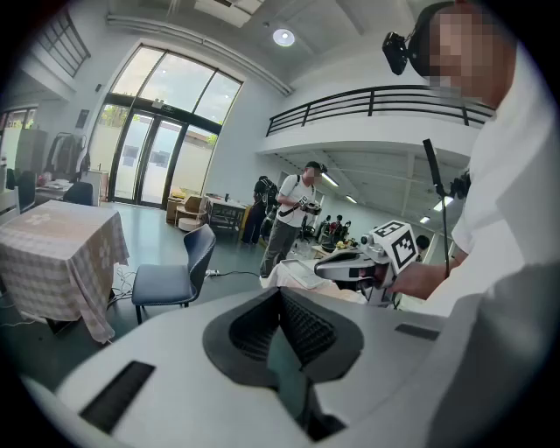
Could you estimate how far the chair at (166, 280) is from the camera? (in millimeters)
Roughly 696 millimeters.

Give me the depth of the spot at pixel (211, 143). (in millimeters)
Roughly 3278 millimeters.

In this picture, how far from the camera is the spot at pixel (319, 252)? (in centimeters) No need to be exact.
Roughly 258 centimeters.

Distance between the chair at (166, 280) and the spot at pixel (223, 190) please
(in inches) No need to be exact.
Roughly 137 inches.

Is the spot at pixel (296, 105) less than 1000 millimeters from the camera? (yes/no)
No.

